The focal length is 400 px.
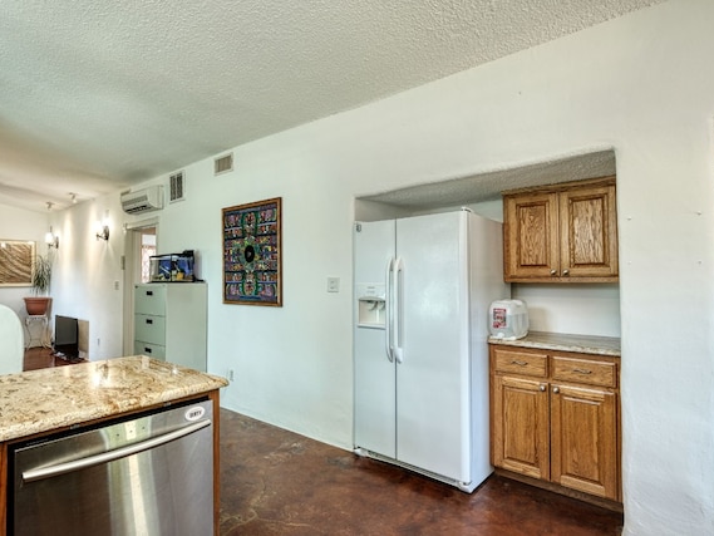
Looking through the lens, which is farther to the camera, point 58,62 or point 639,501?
point 58,62

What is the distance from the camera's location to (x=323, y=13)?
1909mm

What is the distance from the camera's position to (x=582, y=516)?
86.9 inches

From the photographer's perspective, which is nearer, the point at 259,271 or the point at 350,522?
the point at 350,522

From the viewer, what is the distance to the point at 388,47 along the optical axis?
7.22ft

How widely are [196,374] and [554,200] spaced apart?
7.67 feet

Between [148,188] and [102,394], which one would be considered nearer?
[102,394]

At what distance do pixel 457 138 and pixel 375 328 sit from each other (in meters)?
1.34

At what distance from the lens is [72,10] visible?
185 centimetres

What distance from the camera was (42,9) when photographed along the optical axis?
1852 mm

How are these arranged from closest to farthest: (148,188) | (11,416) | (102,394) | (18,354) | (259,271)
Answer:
(11,416), (102,394), (18,354), (259,271), (148,188)

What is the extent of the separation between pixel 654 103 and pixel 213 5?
209cm

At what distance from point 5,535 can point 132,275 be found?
4.85 meters

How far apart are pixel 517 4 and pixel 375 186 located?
1.32m

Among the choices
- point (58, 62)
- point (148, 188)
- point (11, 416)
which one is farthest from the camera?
point (148, 188)

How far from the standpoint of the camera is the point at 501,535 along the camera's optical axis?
202cm

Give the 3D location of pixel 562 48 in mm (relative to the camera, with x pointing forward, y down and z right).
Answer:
(2158, -1153, 1078)

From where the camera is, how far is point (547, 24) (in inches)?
80.5

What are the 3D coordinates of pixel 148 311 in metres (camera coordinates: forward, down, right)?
(4.17, 0.47, -2.22)

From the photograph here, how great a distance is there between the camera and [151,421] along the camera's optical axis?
1.29m

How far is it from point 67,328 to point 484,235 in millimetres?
6935

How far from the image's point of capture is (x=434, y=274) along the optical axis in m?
2.51

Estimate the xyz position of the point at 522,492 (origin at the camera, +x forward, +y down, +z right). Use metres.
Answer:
(2.46, 1.35, 0.99)
